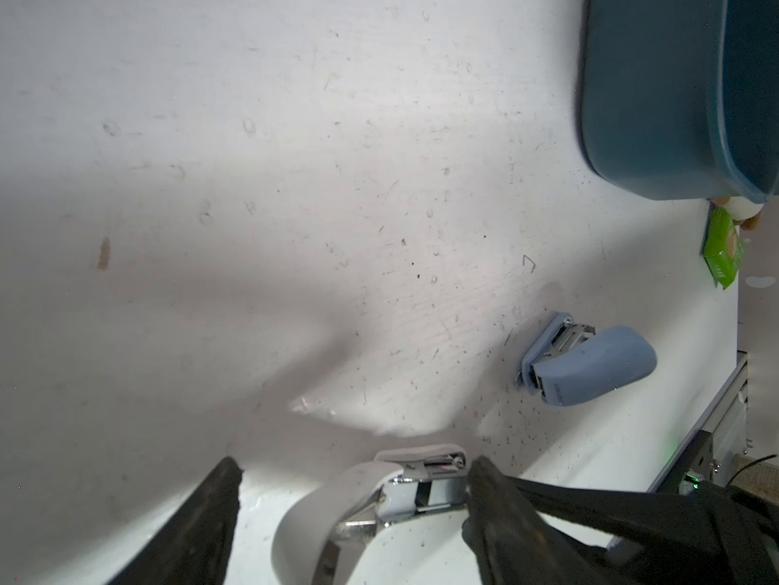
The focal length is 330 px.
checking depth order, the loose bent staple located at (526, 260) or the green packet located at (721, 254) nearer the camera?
The loose bent staple
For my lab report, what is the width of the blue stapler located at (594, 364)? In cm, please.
3.8 cm
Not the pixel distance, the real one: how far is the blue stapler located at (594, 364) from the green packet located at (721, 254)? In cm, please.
33.4 cm
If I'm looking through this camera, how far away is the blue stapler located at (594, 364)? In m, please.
0.170 m
